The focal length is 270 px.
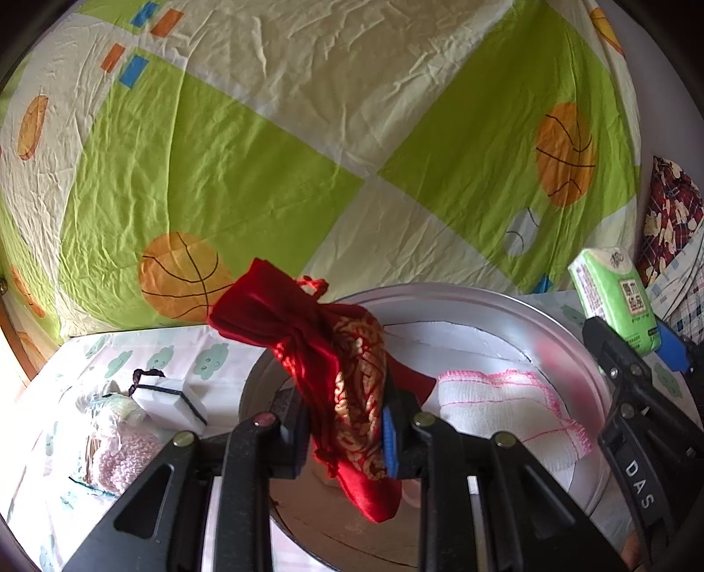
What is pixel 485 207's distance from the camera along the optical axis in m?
0.296

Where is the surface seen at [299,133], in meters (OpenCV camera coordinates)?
(-0.044, -0.166, 0.228)

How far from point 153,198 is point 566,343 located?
0.448 m

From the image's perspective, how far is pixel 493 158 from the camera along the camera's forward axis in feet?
0.861

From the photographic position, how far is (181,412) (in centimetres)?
18.3

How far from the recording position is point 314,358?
0.312ft

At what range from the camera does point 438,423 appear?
0.074 meters

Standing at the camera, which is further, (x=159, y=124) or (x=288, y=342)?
(x=159, y=124)

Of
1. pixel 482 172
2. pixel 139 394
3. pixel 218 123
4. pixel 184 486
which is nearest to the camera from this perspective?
pixel 184 486

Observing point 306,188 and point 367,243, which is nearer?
point 306,188

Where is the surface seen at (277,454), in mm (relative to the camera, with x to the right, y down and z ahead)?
(-19, 45, 68)

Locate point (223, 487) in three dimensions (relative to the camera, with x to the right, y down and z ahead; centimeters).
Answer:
(-2.8, 4.4, 4.7)

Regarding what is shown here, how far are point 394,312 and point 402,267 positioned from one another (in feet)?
0.253

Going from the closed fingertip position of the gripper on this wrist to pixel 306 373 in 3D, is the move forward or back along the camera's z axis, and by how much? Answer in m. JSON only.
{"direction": "back", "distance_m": 0.039}

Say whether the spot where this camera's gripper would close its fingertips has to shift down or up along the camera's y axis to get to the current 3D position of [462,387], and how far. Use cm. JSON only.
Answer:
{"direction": "down", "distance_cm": 3.4}

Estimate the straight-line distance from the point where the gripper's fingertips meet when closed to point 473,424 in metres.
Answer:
0.107

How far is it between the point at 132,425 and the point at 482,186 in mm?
460

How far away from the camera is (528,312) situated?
0.215 meters

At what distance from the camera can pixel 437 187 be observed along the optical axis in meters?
0.285

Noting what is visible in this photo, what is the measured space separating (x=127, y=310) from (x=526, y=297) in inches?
24.25

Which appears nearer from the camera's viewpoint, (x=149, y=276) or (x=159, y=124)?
(x=159, y=124)

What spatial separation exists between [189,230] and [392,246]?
0.806ft

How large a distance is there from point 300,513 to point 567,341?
0.810 feet

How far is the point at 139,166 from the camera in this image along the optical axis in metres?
0.216

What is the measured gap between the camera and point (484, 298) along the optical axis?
0.252 metres

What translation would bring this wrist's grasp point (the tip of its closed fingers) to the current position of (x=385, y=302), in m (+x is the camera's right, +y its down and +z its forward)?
(0.044, -0.032, 0.156)

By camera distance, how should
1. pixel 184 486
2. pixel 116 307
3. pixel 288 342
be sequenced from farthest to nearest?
1. pixel 116 307
2. pixel 288 342
3. pixel 184 486
